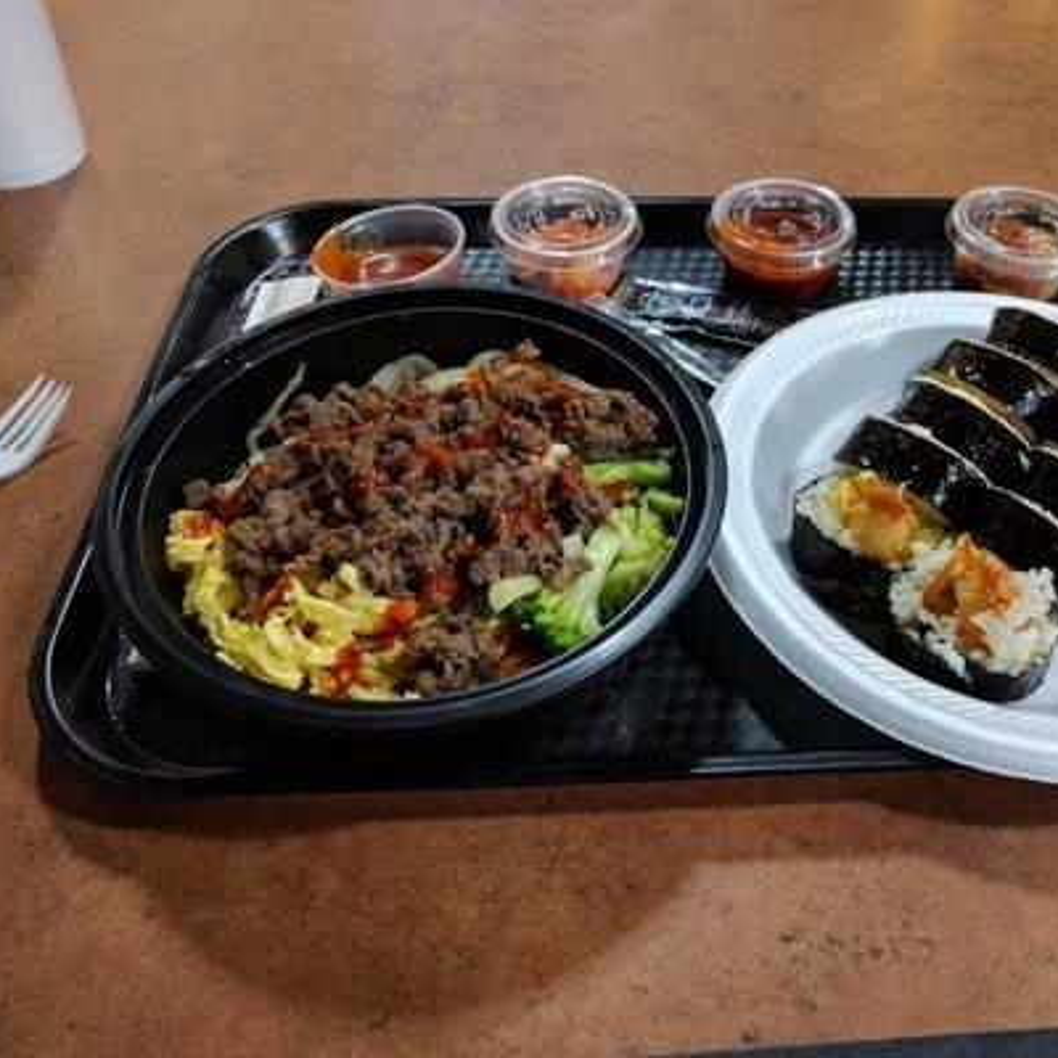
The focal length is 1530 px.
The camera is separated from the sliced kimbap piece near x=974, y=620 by 494 mm.
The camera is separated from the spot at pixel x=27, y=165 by 704 mm.
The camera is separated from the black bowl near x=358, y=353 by 559 mm.
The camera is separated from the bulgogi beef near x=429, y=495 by 508 mm.
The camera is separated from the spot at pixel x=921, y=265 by 683 mm.
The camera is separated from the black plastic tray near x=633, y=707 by 493 mm.
